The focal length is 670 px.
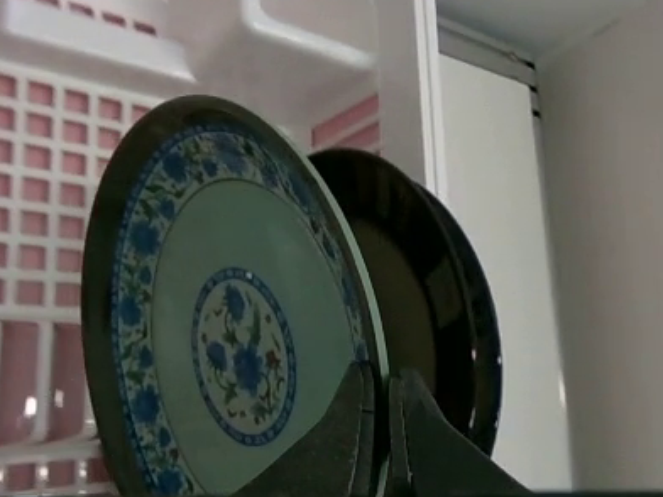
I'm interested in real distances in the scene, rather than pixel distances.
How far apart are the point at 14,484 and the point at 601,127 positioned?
63.3 centimetres

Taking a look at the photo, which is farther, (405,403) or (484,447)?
(484,447)

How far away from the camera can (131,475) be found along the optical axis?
228 mm

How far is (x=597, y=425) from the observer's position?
2.214 feet

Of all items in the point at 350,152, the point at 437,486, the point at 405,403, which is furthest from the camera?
the point at 350,152

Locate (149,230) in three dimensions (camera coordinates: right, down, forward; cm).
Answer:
(-5.8, -0.6, 22.3)

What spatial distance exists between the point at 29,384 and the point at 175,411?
149mm

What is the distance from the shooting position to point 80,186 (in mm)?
415

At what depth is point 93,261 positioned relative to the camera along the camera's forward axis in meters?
0.240

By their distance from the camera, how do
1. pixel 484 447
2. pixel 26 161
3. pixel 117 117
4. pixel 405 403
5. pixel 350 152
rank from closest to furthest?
pixel 405 403 < pixel 484 447 < pixel 350 152 < pixel 26 161 < pixel 117 117

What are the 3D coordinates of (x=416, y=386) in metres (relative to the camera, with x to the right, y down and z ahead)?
(0.016, 0.026, 0.124)

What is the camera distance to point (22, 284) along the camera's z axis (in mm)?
385

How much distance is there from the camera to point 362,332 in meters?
0.144

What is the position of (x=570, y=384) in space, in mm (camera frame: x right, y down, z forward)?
(256, 145, 684)

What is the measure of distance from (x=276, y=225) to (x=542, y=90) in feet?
2.164

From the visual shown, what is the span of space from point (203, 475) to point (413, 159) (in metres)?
0.245

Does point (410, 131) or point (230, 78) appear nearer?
point (410, 131)

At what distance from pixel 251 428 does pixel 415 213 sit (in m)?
0.136

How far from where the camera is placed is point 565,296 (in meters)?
0.702

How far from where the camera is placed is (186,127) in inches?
7.79

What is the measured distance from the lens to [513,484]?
3.09 inches

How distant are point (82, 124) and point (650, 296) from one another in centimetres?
53.3
